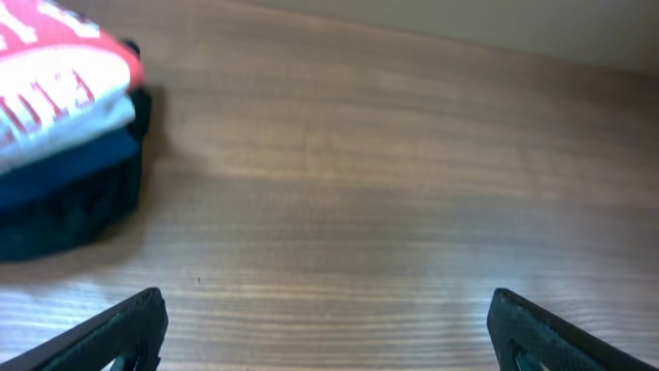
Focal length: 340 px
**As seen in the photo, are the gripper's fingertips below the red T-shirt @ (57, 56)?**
yes

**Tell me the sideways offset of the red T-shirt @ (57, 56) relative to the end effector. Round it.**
0.21 m left

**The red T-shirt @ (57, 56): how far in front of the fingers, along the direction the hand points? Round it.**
about 0.20 m

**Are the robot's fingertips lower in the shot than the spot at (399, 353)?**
no

